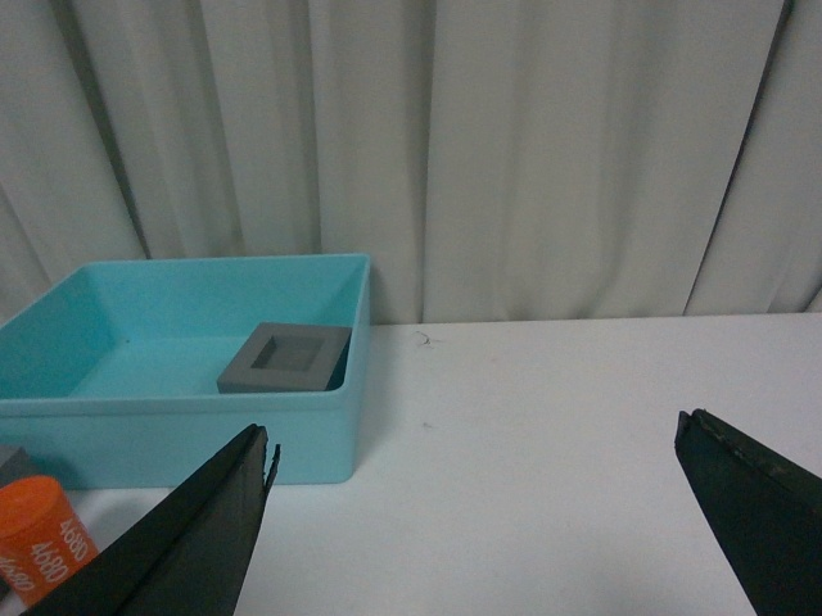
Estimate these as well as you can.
To get the recessed cube located at (284, 358) out of the picture by the shortest sideways route, do I slide it left or right?
Left
Which direction would be a mistaken instruction for sliding from the orange cylinder located at (46, 546) over to the recessed cube located at (284, 358) in this image, right or left?
Left
Gust hitting the orange cylinder located at (46, 546) on its outward-facing side: would it move right or left in the photo?
Right
With y measured upward from the image's bottom edge, is the y of the orange cylinder located at (46, 546) greater than the y of the recessed cube located at (284, 358)?
No
